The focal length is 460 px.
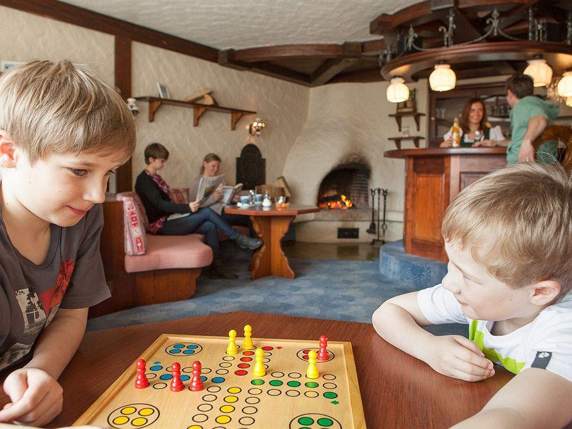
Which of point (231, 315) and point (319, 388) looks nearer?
point (319, 388)

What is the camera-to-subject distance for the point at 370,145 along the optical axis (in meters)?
7.43

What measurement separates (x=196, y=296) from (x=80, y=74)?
316 centimetres

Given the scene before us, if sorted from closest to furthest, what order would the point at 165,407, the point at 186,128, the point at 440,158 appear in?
the point at 165,407 < the point at 440,158 < the point at 186,128

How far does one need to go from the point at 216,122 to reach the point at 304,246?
2118 mm

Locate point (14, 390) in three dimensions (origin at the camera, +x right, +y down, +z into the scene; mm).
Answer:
(-371, 240, 641)

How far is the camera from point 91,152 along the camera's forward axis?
77 cm

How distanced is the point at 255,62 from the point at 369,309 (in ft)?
14.2

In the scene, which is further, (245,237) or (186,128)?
(186,128)

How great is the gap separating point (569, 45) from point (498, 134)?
4.08ft

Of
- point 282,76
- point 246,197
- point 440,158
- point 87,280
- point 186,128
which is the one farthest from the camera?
point 282,76

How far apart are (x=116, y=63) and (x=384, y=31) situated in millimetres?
2897

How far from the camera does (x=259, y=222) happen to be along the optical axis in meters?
4.46

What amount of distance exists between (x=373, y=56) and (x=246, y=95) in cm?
183

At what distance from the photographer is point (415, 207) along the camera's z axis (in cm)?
441

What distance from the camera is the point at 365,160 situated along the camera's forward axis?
24.5 ft

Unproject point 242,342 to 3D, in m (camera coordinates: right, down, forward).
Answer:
(-0.08, 0.24, 0.86)

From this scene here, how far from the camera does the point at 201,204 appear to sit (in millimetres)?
4565

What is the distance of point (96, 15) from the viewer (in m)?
4.77

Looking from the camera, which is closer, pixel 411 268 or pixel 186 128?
pixel 411 268

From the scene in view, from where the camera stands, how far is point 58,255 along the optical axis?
903mm

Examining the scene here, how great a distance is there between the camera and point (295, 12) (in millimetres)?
4835

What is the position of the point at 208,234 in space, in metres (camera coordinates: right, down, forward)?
(-0.76, 0.19, 4.52)
